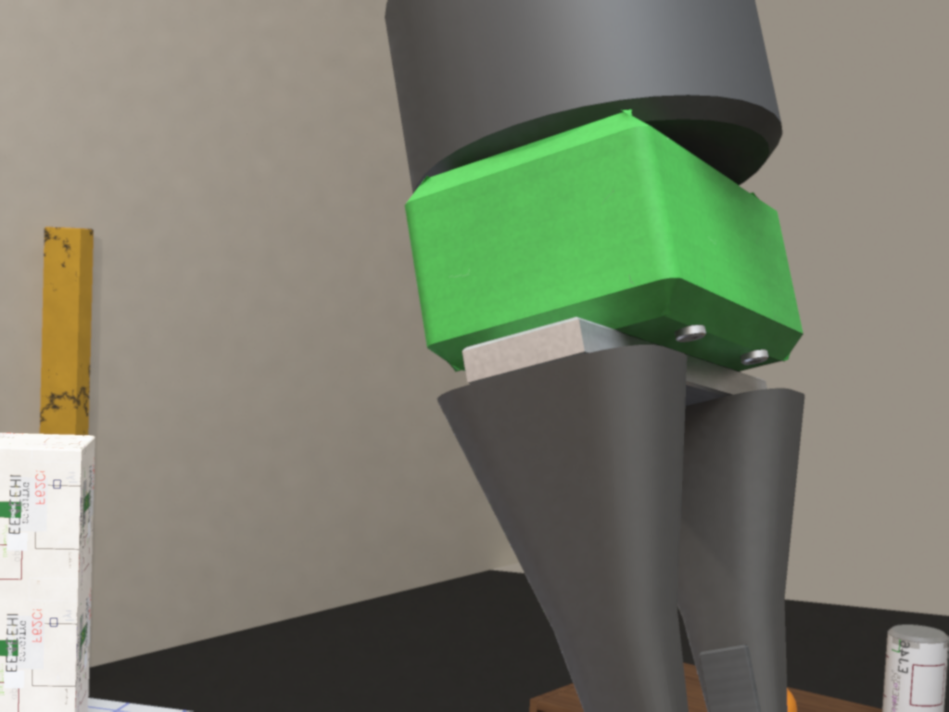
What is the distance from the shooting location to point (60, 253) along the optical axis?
12.406 feet

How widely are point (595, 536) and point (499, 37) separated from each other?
8.5 cm

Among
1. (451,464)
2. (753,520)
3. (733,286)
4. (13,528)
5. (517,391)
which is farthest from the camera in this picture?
(451,464)

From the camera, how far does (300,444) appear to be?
15.046 feet

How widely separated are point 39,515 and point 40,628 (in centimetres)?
6.6

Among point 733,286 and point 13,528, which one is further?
point 13,528

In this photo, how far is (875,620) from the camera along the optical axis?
491.9cm

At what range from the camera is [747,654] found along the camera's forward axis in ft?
0.904

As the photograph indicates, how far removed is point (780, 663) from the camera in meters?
0.281

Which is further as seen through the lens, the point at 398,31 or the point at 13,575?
the point at 13,575

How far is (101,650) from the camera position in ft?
13.269

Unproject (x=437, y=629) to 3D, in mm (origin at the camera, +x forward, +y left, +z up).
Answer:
(4567, 109, -815)

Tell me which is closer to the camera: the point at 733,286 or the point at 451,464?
the point at 733,286

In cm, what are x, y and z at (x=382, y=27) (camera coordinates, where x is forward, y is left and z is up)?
(472.0, 28.4, 101.4)

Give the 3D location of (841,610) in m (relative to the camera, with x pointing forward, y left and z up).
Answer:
(5.038, -1.207, -0.838)

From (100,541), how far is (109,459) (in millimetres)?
217

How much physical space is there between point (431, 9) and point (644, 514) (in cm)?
9.6

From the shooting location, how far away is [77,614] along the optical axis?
35.11 inches

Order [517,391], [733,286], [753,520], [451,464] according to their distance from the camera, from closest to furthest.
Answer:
1. [517,391]
2. [733,286]
3. [753,520]
4. [451,464]

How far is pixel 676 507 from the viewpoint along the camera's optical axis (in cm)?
23.7

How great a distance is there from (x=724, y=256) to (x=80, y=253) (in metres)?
3.661

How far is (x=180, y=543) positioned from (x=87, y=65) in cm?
131.8

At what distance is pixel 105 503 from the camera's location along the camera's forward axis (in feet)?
13.166
